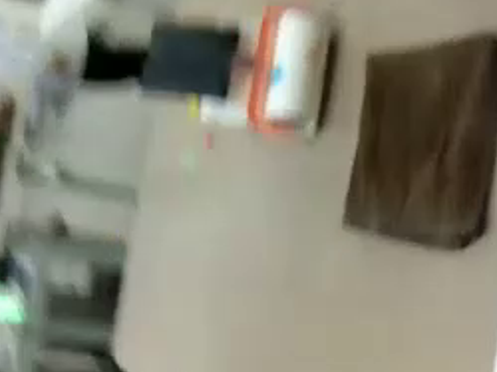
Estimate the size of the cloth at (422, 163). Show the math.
Physical size ≈ 15.6 cm
Edges: (411, 241), (441, 44)
Apparent size = √((441 − 411)² + (241 − 44)²) = 199 px
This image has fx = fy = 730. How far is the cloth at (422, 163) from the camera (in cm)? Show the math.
Distance = focal length × physical size / apparent size = 730 × 15.6 / 199 = 57.2 cm
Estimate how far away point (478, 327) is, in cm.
48.1
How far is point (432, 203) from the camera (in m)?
0.527
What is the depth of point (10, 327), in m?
2.221
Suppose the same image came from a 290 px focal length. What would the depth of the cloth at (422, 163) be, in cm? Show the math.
Distance = focal length × physical size / apparent size = 290 × 15.6 / 199 = 22.7 cm
